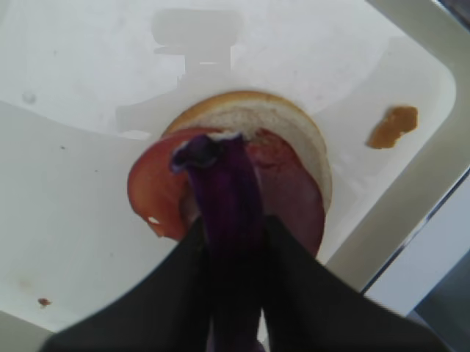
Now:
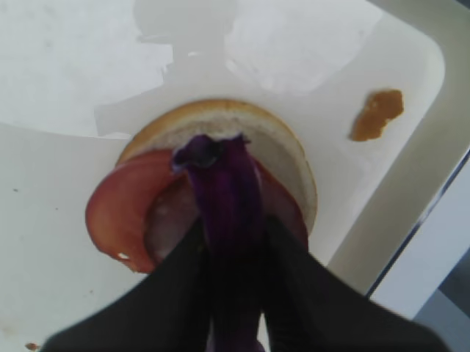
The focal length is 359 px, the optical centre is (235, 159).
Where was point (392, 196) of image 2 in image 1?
[397, 202]
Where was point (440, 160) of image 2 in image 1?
[444, 174]
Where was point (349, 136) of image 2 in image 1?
[366, 143]
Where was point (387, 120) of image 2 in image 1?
[401, 133]
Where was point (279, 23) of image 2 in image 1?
[322, 34]
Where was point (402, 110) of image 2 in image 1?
[416, 126]
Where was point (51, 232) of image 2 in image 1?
[87, 193]
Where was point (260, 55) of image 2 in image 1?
[301, 59]
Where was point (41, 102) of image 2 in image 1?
[104, 71]
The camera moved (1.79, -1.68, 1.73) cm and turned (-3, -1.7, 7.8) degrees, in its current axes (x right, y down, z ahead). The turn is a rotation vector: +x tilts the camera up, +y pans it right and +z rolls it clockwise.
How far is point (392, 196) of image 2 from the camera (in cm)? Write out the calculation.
Match in image 1: (397, 202)
Lens distortion: small
With the camera's turn undone = (397, 202) rotated by (3, 1.7, -7.8) degrees = (413, 160)
Shift in y = 160 − 196 = -36 px
Pixels from centre = 160 − 159 = 1 px
Depth = (focal length × move down − pixels from centre × move ahead) / shift = (359 × (-1.68) − 1 × 1.73) / (-36) = (-603.12 − 1.73) / (-36) = -604.85 / (-36) = 16.8 cm
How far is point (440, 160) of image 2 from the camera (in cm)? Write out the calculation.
Match in image 1: (444, 174)
Lens distortion: small
With the camera's turn undone = (444, 174) rotated by (3, 1.7, -7.8) degrees = (458, 126)
Shift in y = 126 − 160 = -34 px
Pixels from centre = 126 − 159 = -33 px
Depth = (focal length × move down − pixels from centre × move ahead) / shift = (359 × (-1.68) − (-33) × 1.73) / (-34) = (-603.12 − (-57.09)) / (-34) = -546.03 / (-34) = 16.1 cm
